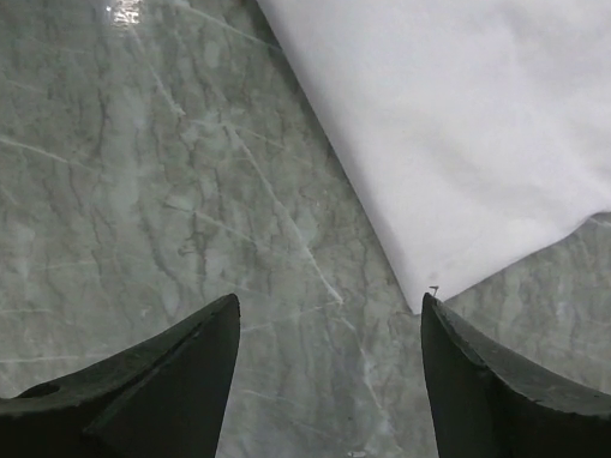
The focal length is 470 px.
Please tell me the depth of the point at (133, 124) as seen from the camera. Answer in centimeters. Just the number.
19.7
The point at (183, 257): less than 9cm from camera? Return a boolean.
false
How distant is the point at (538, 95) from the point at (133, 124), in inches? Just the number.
6.2
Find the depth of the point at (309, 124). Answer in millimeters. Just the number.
201
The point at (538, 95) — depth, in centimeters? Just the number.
17.0
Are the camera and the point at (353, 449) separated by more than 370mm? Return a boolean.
false
